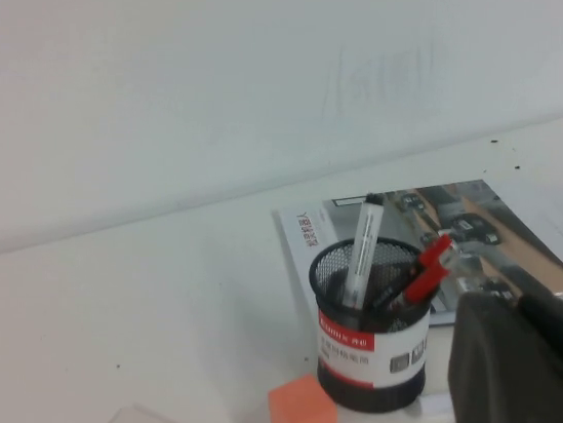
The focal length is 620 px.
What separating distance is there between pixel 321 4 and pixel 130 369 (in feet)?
1.376

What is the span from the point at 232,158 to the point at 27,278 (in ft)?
0.851

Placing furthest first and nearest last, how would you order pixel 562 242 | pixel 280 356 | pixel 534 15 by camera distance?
1. pixel 534 15
2. pixel 562 242
3. pixel 280 356

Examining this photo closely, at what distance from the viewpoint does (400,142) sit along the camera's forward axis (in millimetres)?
802

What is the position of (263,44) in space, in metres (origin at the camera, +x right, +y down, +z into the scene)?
(-0.020, -0.180, 0.669)

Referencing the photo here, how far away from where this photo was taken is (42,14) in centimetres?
57.8

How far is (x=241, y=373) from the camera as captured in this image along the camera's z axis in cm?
51.7

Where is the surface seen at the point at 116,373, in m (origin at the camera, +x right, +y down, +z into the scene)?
(-0.140, 0.137, 0.527)

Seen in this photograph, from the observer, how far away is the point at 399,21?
714mm

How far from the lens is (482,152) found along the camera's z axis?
0.817 m

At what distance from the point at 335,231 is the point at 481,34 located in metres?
0.310

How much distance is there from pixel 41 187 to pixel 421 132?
1.532 feet

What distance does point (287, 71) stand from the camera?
2.281 feet

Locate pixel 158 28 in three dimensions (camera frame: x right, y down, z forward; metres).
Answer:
(-0.123, -0.183, 0.620)

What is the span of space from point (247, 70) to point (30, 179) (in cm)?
25.9

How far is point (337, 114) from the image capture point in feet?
2.456

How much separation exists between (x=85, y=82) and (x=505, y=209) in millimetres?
465

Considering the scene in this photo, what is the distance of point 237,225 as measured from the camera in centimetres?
71.1

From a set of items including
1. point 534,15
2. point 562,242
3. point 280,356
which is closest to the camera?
point 280,356

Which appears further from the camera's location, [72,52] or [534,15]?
[534,15]

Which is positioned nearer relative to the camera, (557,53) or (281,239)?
(281,239)

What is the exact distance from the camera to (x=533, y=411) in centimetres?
7.1

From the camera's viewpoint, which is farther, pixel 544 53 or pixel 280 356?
pixel 544 53
